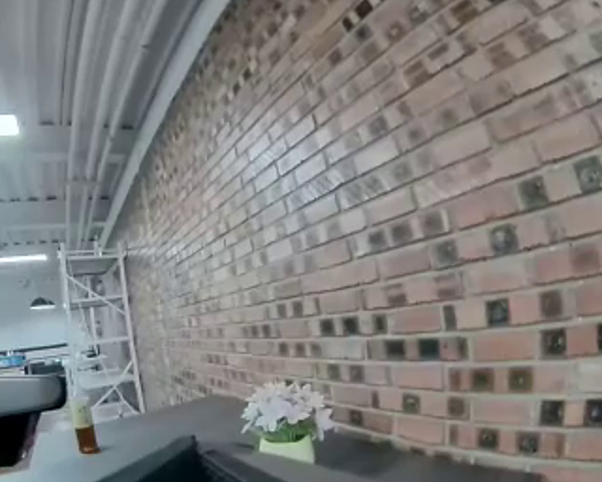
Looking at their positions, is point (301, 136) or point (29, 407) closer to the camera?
point (29, 407)

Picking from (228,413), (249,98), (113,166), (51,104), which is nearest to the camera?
(228,413)

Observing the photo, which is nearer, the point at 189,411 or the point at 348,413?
the point at 348,413

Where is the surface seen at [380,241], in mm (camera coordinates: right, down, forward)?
(178, 0, 667)

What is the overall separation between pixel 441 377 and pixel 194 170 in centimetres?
123.2

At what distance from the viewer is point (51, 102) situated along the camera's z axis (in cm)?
156.8

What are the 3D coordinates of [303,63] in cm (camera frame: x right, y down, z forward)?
(3.6, -51.2, 80.5)

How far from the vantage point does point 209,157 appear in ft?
3.862

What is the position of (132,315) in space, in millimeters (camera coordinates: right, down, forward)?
(-1524, 671, 2226)

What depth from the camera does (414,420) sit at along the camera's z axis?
0.571m

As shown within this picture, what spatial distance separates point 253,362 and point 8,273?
444.2 cm

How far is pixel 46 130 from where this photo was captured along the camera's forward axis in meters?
1.714

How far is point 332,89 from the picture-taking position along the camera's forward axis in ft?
2.447

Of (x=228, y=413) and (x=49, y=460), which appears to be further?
(x=228, y=413)

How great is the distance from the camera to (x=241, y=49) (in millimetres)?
1005

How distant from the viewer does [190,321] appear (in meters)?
1.334

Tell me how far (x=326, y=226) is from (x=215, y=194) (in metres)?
0.582

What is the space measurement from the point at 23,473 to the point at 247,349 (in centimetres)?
84.3

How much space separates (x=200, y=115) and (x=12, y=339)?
4.397 m

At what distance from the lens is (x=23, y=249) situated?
301.4 centimetres

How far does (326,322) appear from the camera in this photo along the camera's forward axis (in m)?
0.761

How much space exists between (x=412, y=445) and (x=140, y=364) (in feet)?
7.862

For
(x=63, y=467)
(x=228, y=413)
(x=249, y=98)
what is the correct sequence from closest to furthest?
(x=63, y=467), (x=228, y=413), (x=249, y=98)
